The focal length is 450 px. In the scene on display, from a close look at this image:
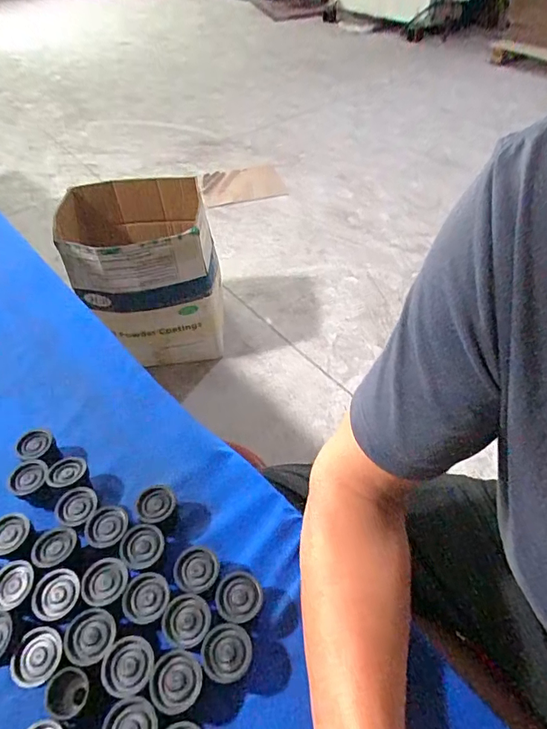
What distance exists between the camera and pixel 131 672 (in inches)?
12.19

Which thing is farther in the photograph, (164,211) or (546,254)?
(164,211)

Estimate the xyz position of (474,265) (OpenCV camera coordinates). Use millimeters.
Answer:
(106, -52, 234)

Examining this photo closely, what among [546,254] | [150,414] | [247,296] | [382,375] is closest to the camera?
[546,254]

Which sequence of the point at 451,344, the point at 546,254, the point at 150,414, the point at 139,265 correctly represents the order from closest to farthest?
the point at 546,254
the point at 451,344
the point at 150,414
the point at 139,265

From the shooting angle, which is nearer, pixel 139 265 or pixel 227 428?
pixel 139 265

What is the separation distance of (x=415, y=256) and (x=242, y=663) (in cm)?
182.2

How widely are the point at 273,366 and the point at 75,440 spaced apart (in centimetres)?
101.3

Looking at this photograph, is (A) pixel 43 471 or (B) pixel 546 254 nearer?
(B) pixel 546 254

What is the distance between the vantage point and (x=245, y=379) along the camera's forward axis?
4.672ft

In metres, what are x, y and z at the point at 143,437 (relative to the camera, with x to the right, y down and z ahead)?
(-0.138, 0.078, 0.473)

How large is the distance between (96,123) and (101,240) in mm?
1183

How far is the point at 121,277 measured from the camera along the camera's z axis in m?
1.144

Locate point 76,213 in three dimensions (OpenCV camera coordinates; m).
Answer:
(-0.532, -0.408, 1.204)

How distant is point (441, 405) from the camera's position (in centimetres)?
28.3

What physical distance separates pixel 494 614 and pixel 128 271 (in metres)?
1.031

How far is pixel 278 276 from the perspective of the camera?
1.755 m

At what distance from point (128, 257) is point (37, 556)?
34.17 inches

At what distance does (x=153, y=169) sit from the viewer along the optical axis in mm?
2433

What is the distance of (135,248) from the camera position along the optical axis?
1.081m

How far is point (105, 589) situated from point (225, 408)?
3.303ft

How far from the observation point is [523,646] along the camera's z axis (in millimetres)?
407

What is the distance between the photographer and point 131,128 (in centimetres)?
237.6
